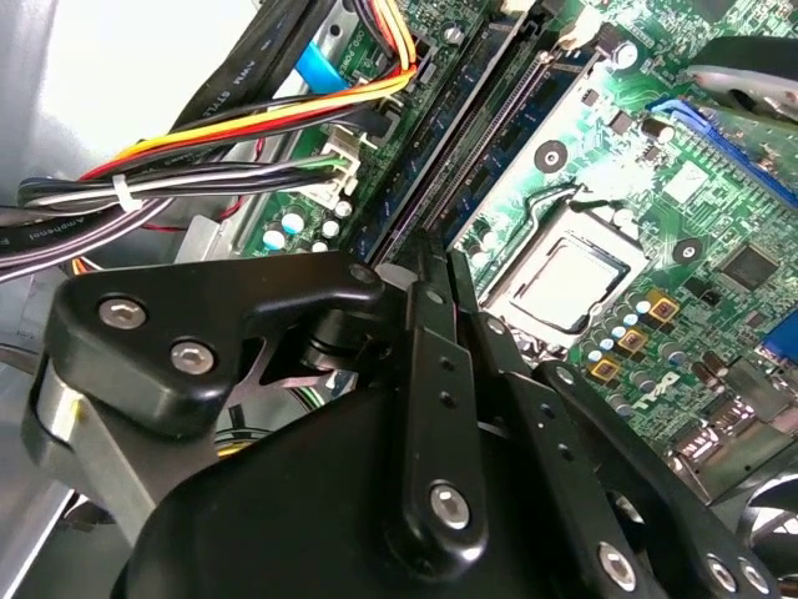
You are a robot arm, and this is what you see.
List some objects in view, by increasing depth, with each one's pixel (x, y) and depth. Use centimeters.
1. black cable bundle: [31, 189], 11.7 cm
2. yellow wire: [389, 18], 11.9 cm
3. white cable tie: [129, 204], 12.0 cm
4. white power connector: [341, 142], 15.3 cm
5. blue RAM stick: [680, 110], 15.8 cm
6. green motherboard: [721, 272], 20.7 cm

